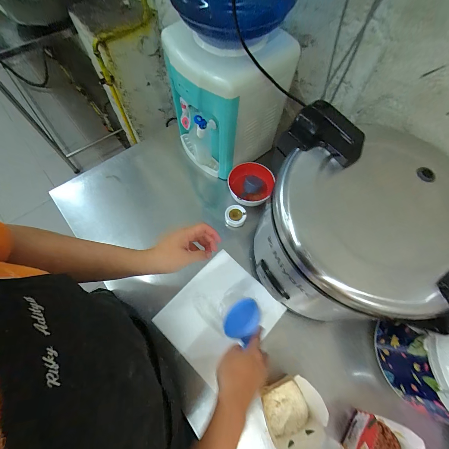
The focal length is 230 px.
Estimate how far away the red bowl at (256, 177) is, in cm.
77.3
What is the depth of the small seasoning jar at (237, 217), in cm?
74.7
